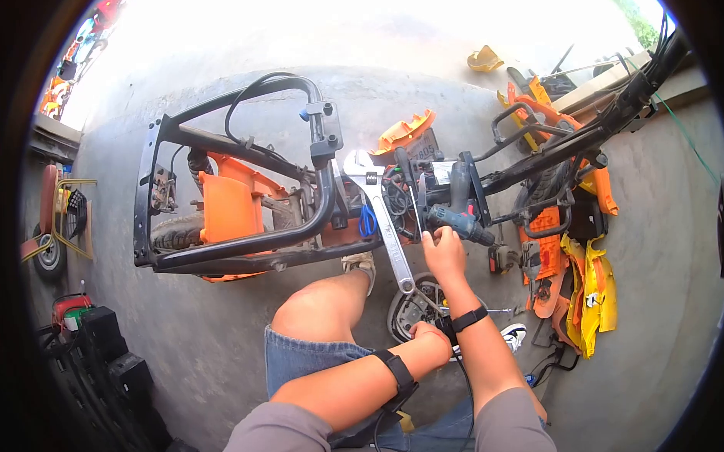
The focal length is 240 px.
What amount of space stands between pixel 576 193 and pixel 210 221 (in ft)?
4.050

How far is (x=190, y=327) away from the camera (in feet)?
2.381

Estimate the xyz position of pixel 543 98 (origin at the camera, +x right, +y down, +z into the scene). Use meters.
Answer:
(0.953, -0.689, 0.840)

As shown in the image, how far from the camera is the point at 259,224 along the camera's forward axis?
0.542 m

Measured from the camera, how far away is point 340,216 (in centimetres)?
53.9

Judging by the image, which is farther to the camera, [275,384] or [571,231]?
[571,231]

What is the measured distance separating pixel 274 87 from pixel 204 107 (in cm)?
10.5

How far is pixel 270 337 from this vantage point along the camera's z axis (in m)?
0.285

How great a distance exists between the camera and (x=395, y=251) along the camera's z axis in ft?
1.715

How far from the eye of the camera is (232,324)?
29.93 inches

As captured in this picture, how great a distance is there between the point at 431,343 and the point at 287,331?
208 millimetres

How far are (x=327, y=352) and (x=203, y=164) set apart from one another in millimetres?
376

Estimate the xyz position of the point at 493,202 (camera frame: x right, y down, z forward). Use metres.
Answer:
(0.550, -0.099, 0.878)

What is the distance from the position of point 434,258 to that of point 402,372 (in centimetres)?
25.1

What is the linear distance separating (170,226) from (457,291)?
61.4 cm

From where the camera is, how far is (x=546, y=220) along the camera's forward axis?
871 mm

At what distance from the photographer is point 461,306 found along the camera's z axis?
39.2 centimetres

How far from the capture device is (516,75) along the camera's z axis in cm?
115.3

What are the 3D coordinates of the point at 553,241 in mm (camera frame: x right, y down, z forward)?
(916, 78, 866)
